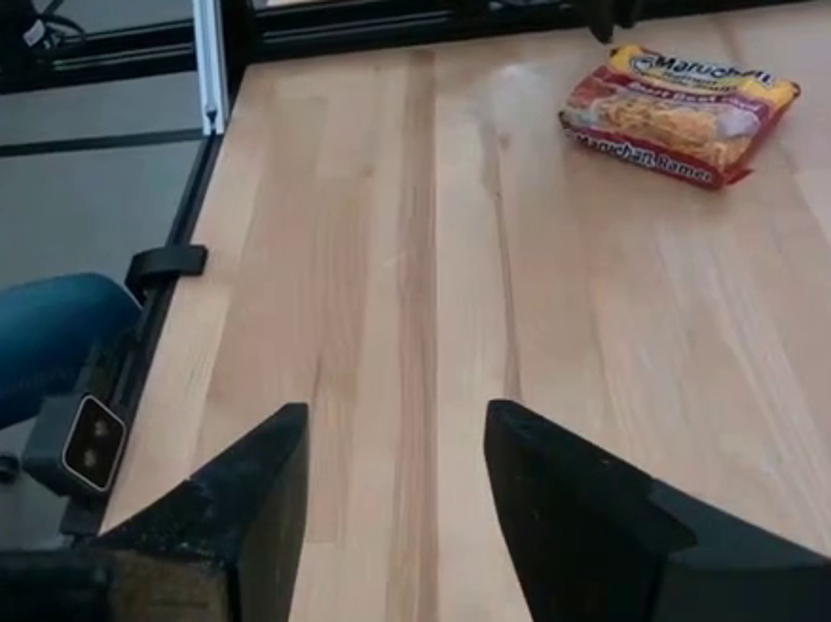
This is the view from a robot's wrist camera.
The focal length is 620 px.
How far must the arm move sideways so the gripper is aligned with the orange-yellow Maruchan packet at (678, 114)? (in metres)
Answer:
0.209 metres to the right
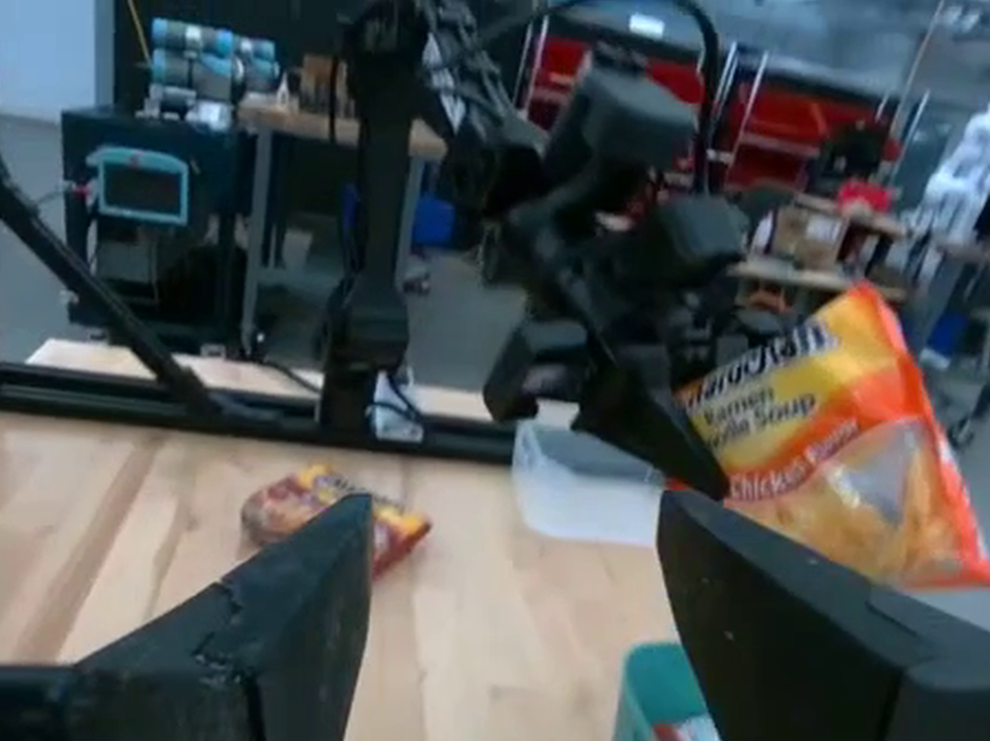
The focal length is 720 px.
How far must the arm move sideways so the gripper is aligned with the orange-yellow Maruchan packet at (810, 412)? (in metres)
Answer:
0.136 metres to the right
